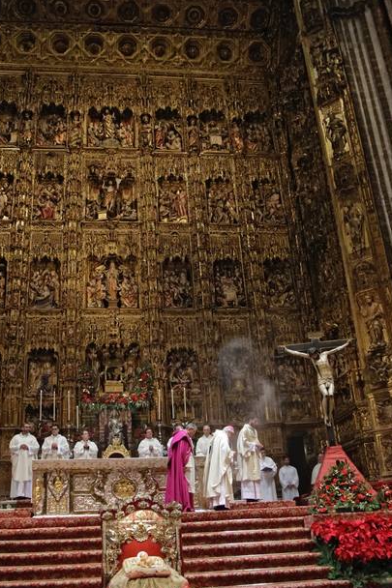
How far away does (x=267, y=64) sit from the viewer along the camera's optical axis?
66.8ft

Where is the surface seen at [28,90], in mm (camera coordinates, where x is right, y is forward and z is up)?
(-5274, 18861, 6405)

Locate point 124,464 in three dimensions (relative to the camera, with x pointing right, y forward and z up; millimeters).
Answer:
(-1377, 11420, -3284)

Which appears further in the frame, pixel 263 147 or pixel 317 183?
pixel 263 147

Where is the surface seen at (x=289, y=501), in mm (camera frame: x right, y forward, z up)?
(1810, 11626, -4017)

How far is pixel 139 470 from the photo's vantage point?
11.5m

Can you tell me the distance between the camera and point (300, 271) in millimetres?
17597

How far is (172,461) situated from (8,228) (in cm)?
933

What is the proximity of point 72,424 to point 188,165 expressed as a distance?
8779mm

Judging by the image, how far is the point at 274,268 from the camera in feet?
59.4

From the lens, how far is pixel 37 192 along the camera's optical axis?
58.7ft

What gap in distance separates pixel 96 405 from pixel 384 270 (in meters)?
7.01

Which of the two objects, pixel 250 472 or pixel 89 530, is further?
pixel 250 472

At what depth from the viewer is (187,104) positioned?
64.3 ft

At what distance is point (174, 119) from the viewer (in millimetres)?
19722

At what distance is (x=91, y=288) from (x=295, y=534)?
9.66 m

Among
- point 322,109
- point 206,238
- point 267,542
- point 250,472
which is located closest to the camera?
point 267,542

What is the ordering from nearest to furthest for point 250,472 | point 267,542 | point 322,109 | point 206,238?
1. point 267,542
2. point 250,472
3. point 322,109
4. point 206,238

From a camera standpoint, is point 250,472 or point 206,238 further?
point 206,238

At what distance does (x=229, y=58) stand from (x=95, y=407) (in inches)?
512

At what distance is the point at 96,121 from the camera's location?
19.3 metres

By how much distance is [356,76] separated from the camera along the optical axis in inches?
588

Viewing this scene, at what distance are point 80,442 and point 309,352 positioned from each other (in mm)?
5428
